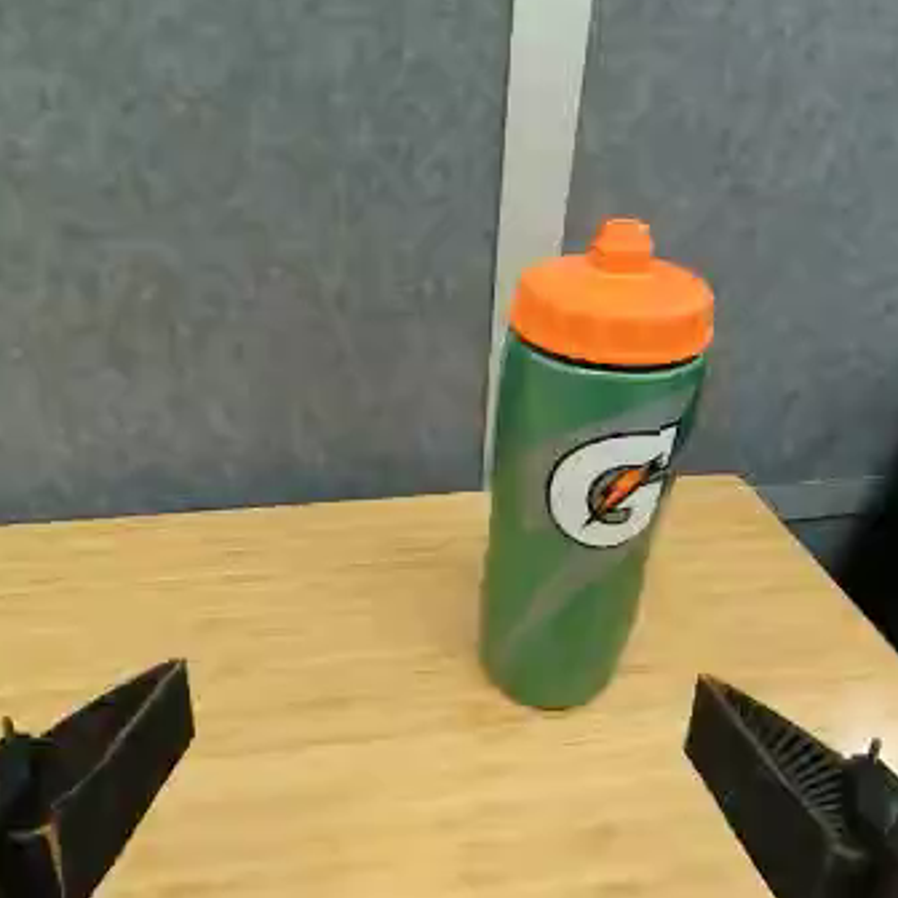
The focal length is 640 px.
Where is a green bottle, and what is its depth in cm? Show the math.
Location: (573, 527)
Endpoints: (496, 447), (672, 480)
Apparent size = √((672 - 496)² + (480 - 447)²) = 179 px
Real size ≈ 6.7 cm
Distance = focal length × real size / apparent size = 640 × 6.7 / 179 = 24.0 cm
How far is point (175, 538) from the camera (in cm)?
41.5
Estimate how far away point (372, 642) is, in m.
0.35
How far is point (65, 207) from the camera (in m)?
0.34
